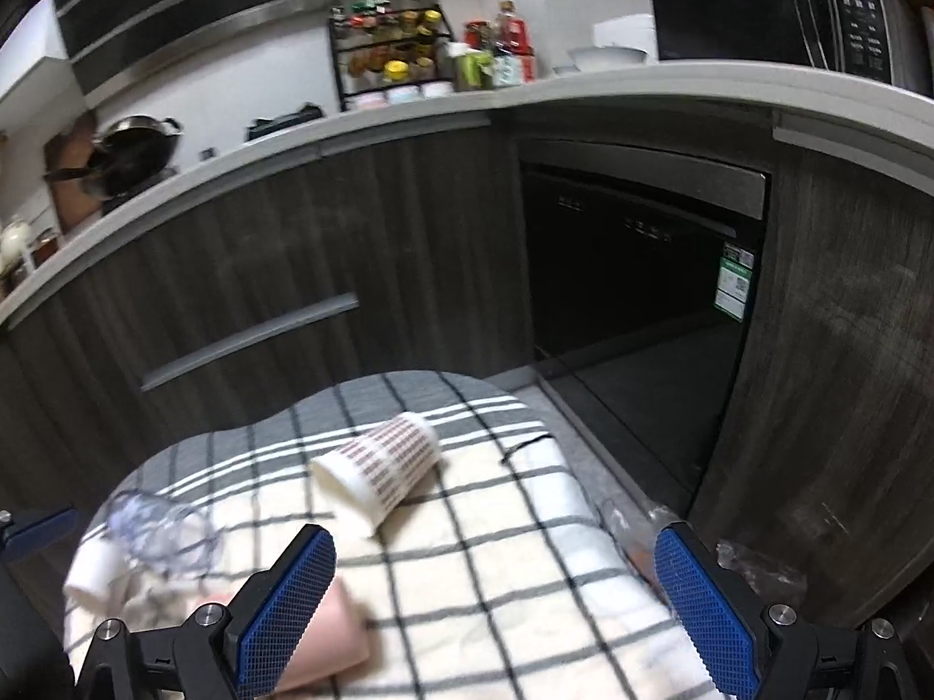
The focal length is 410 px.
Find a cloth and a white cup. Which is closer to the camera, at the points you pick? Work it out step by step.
Cloth: at (527, 681), depth ≈ 21.6 cm
White cup: at (367, 477), depth ≈ 28.7 cm
Comparison: 21.6 < 28.7
Closer: cloth
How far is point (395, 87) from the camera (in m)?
0.843
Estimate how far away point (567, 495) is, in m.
0.332
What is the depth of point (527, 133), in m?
0.700
